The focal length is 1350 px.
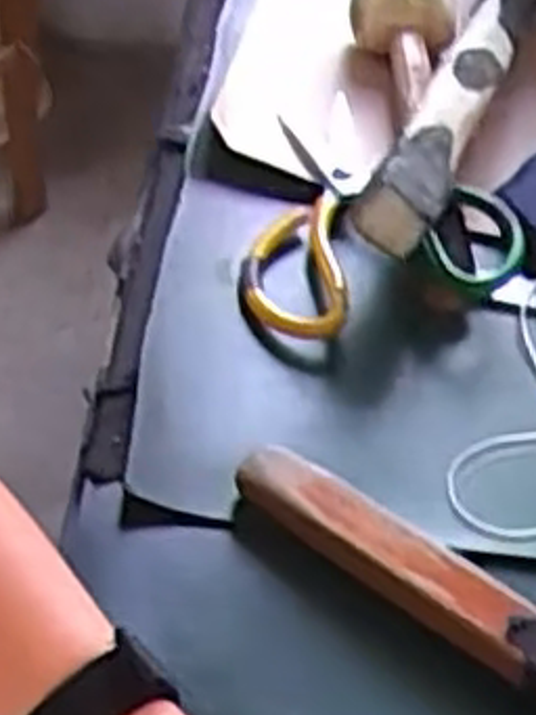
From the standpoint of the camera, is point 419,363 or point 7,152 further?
point 7,152

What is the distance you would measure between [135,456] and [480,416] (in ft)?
0.562

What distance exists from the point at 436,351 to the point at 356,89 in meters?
0.237

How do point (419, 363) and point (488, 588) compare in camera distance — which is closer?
point (488, 588)

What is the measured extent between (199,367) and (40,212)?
1.266 metres

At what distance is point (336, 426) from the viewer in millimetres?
627

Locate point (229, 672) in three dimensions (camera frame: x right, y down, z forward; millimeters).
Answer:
(-16, 127, 540)

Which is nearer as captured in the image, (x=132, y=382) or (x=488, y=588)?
(x=488, y=588)

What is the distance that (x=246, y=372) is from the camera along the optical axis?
0.654 metres

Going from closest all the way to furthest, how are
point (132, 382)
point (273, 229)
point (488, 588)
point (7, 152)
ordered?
point (488, 588), point (132, 382), point (273, 229), point (7, 152)

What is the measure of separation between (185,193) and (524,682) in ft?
1.083

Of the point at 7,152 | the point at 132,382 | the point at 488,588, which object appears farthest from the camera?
the point at 7,152

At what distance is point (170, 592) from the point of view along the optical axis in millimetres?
555

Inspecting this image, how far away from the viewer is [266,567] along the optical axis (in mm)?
577

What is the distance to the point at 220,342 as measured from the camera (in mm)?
668

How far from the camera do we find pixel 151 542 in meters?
0.570

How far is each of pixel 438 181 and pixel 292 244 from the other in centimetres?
9.2

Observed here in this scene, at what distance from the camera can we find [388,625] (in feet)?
1.807

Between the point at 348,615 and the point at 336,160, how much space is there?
0.974ft

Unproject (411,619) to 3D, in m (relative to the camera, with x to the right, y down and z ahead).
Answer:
(0.059, 0.107, 0.549)

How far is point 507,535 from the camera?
1.949 ft

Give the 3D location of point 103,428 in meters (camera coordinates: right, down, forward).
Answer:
(-0.076, 0.033, 0.622)

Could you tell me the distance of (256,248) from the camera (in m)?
0.703
